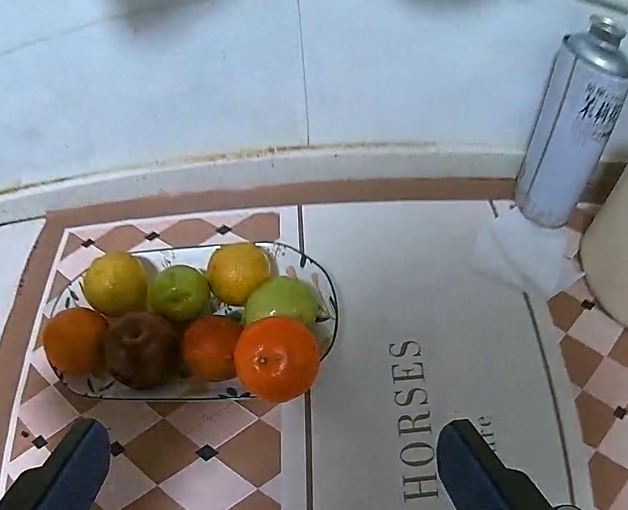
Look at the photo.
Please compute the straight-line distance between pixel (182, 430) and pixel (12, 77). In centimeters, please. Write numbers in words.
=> forty-one centimetres
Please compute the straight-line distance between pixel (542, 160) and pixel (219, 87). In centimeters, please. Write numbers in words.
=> thirty-five centimetres
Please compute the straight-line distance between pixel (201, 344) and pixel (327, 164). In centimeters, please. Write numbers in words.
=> twenty-seven centimetres
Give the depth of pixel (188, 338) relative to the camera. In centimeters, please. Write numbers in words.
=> thirty-four centimetres
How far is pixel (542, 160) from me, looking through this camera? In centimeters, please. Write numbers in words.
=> forty-three centimetres
